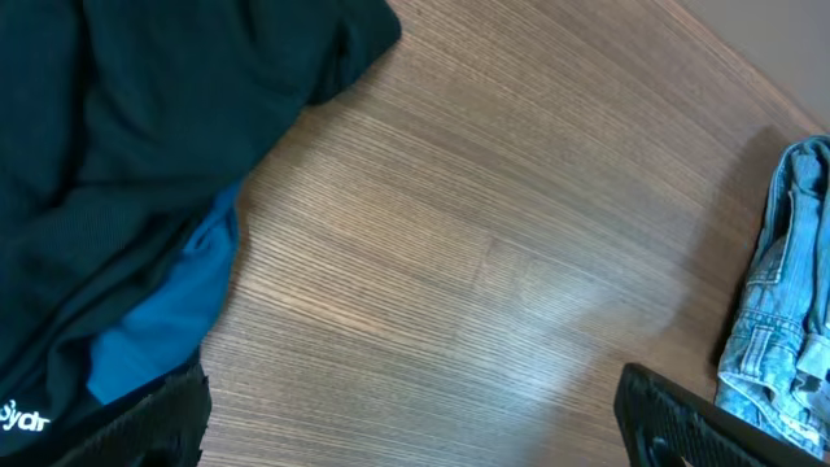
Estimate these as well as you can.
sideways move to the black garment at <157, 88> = Left: 11 cm
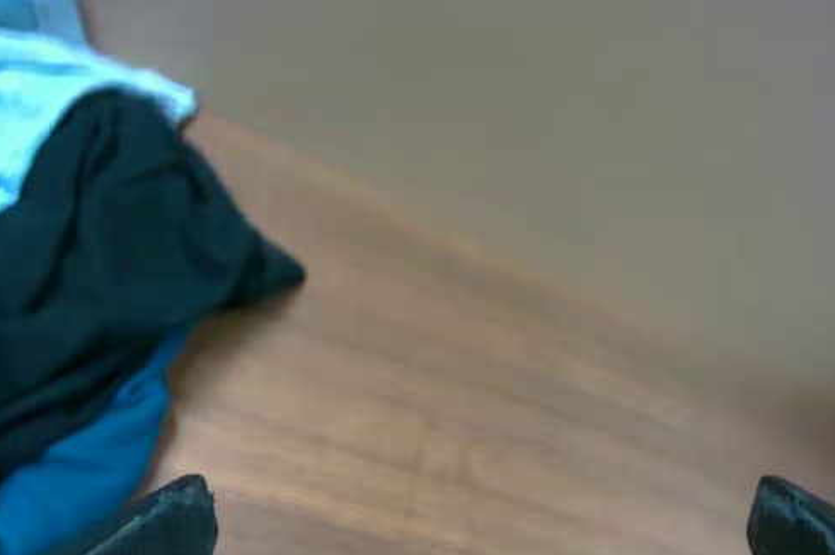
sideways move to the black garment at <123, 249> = Left: 20 cm
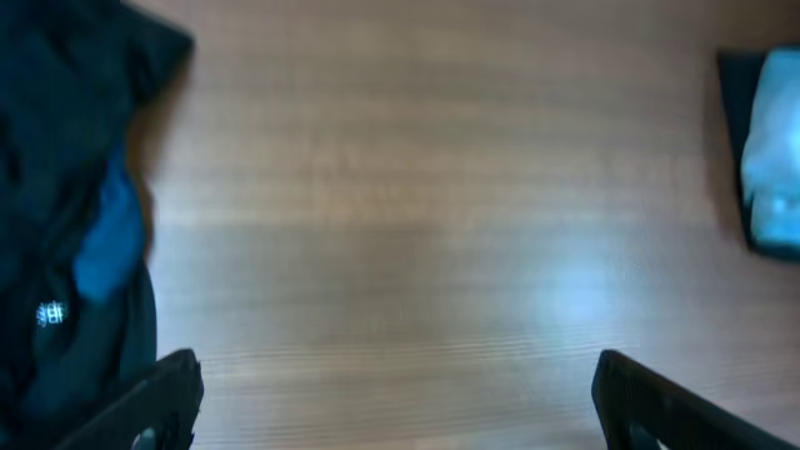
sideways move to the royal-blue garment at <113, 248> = Left: 25 cm
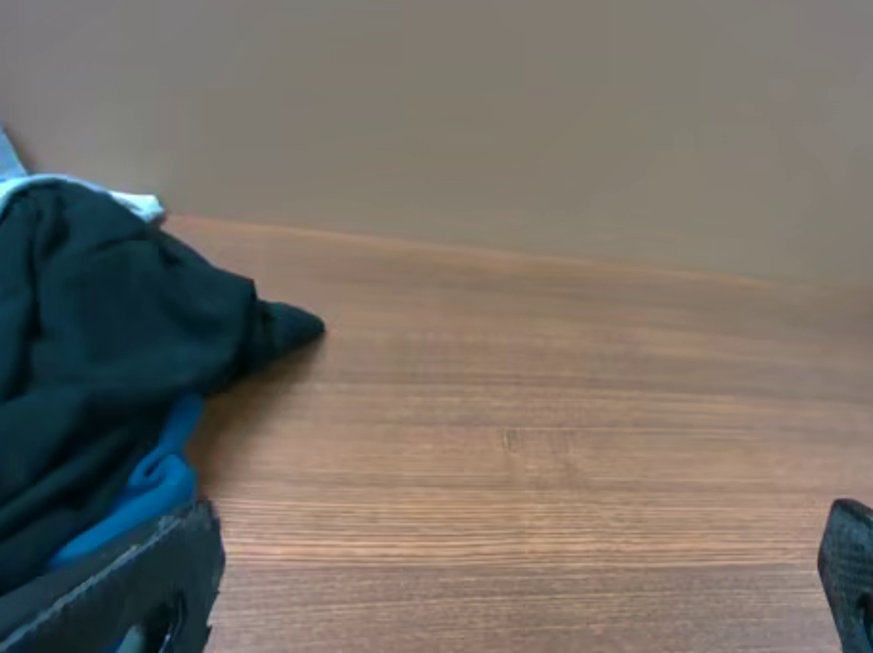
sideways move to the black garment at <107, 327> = Left: 20 cm
